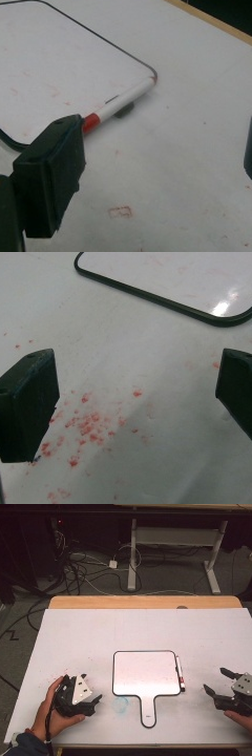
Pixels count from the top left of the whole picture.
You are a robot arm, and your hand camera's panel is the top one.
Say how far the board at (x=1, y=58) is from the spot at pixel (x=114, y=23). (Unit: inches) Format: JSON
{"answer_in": 6.3}

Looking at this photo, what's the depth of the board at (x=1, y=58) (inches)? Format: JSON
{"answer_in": 9.3}

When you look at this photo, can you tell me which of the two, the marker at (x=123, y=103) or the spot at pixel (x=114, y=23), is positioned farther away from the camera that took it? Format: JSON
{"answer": "spot at pixel (x=114, y=23)"}

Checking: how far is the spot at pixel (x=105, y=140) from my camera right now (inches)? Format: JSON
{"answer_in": 7.7}

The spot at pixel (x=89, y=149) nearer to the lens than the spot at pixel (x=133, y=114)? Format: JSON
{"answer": true}

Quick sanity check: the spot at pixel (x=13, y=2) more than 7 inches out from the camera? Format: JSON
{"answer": true}

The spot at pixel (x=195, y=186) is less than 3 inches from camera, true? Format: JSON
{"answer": false}

